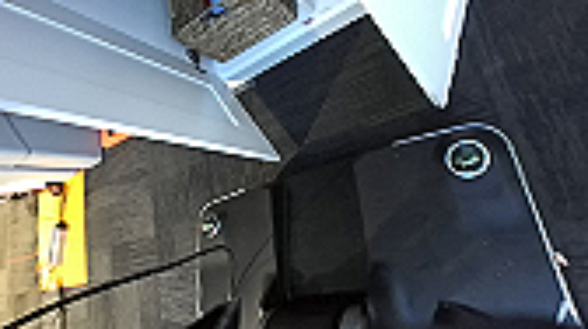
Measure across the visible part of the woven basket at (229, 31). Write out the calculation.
Physical span ≈ 29.6 cm
Edge pixels: (173, 31), (278, 31)
Apparent span = 278 − 173 = 105 px
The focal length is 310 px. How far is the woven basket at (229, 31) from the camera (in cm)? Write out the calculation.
Distance = focal length × physical span ÷ apparent span = 310 × 29.6 ÷ 105 = 87.4 cm
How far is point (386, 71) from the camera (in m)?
0.806
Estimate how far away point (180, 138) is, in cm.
62.9
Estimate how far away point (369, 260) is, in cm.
49.7
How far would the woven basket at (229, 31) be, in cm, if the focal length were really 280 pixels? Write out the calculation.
Distance = focal length × physical span ÷ apparent span = 280 × 29.6 ÷ 105 = 78.9 cm
